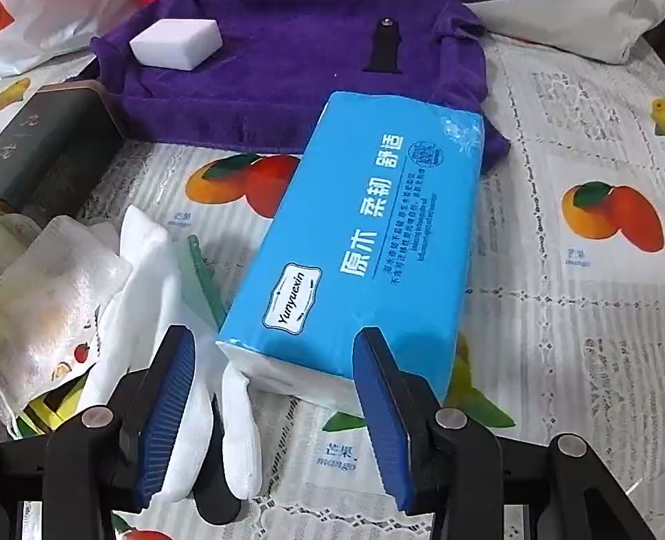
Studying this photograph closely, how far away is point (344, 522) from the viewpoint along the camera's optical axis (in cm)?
16.1

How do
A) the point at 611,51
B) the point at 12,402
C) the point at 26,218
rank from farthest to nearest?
the point at 611,51 > the point at 26,218 > the point at 12,402

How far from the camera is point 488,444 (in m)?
0.07

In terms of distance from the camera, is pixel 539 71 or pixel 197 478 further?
pixel 539 71

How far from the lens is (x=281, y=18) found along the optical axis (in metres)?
0.38

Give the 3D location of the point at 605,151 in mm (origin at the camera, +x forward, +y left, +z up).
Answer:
(263, -211, 82)

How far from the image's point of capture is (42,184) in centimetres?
22.3

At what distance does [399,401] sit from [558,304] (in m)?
0.16

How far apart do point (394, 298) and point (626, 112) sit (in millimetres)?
309

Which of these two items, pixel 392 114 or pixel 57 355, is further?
pixel 392 114

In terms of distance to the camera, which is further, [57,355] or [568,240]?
[568,240]

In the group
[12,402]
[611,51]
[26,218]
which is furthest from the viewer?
[611,51]

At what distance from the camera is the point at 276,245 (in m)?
0.17

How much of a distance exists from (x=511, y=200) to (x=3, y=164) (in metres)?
0.33

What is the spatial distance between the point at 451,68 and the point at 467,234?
0.16 meters

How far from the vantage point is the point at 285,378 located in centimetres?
16.5

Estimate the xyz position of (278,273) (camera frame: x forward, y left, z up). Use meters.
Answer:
(0.164, 0.021, -0.001)

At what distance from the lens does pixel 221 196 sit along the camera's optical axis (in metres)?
0.27

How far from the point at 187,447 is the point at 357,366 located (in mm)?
104

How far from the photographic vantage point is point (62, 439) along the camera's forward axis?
6.4 cm

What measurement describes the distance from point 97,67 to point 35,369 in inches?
11.87

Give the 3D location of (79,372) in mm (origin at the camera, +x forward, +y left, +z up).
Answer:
(166, 114, -51)

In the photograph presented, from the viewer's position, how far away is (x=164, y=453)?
0.08m
